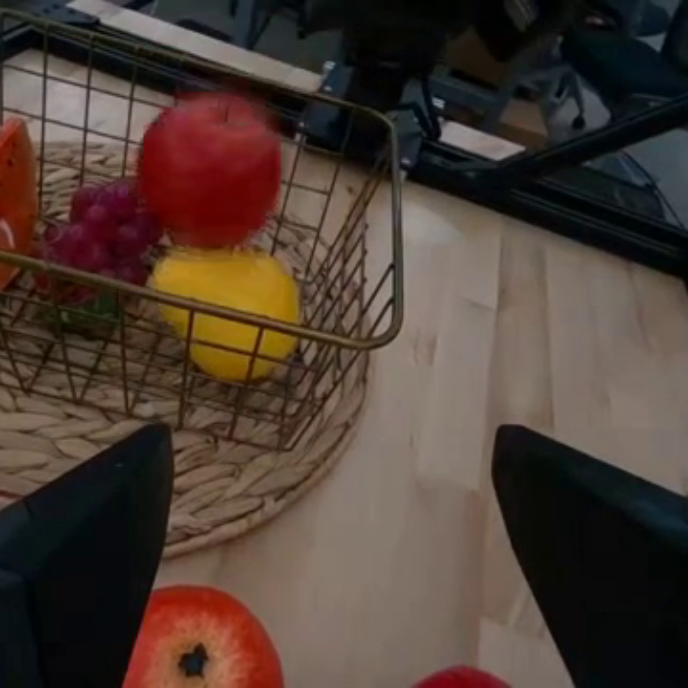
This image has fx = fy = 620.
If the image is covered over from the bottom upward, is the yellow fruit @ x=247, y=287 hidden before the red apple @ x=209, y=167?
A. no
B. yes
B
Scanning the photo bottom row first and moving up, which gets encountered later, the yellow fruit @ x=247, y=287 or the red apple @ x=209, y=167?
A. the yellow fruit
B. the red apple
B
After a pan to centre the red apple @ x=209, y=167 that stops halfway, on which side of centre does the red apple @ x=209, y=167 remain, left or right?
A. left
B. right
A
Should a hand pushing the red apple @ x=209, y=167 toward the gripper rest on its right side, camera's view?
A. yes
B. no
B
